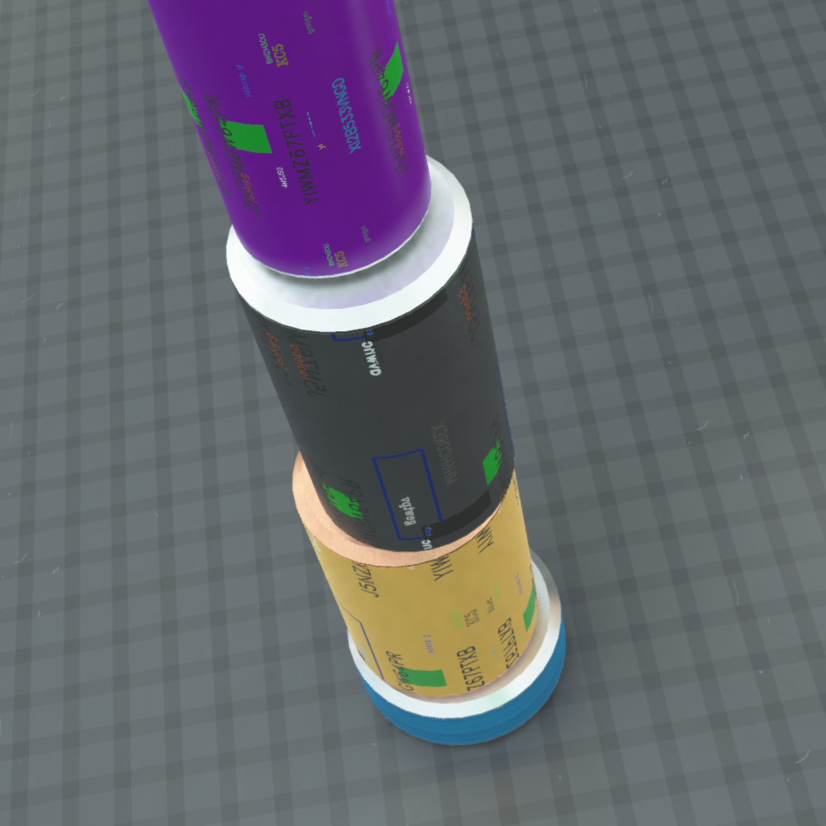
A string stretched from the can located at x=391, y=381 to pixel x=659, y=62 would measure 18 in.
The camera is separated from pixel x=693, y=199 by 29 in.
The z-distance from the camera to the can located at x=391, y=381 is 15 in.
